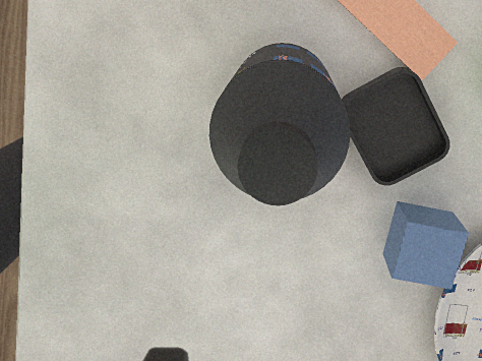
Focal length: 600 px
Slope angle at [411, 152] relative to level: 0°
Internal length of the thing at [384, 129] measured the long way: 0.061 meters
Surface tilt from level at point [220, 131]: 62°
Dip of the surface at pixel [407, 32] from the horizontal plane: 0°
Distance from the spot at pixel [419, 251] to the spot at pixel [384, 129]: 0.084 meters
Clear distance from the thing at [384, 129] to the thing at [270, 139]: 0.006 meters
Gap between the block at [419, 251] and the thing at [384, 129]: 0.018 meters
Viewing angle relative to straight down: 18°
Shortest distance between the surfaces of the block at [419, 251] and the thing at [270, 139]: 0.077 meters
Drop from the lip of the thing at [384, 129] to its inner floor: 0.013 meters
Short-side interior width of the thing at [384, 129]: 0.051 meters
